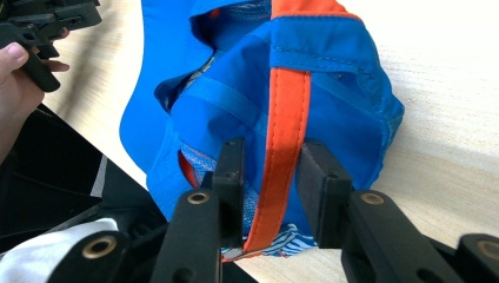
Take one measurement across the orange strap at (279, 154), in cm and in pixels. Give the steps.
Real size ≈ 8.2 cm
Endpoints: (265, 247), (292, 69)
Size in pixels = sqrt((292 - 265)^2 + (247 - 69)^2) = 180 px
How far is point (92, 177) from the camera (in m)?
1.259
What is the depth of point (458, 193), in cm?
11.0
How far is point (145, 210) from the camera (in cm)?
31.0
